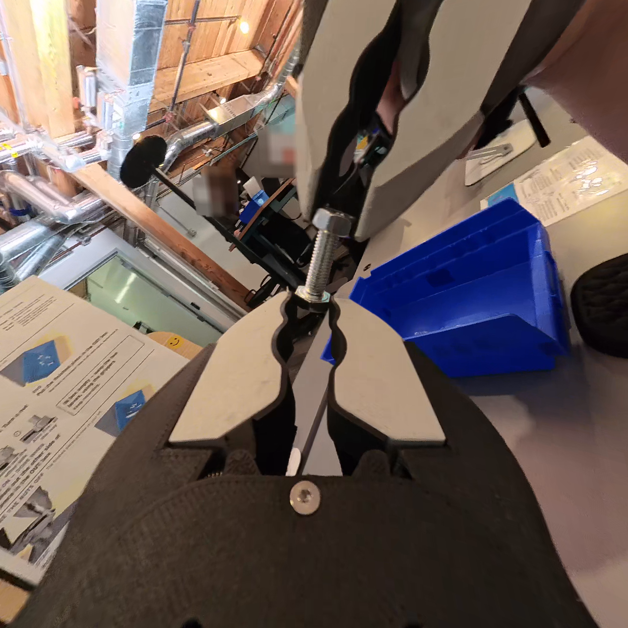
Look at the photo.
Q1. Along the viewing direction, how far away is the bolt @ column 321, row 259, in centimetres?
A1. It's 11.4 centimetres away.

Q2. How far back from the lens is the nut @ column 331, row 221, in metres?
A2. I'd say 0.103 metres.

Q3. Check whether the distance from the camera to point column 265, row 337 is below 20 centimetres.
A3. yep

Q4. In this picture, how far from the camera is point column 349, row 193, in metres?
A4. Its depth is about 1.150 metres.

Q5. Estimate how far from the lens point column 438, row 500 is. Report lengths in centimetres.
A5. Estimated at 4.9 centimetres.

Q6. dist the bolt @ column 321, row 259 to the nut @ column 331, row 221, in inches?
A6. It comes to 0.7 inches.

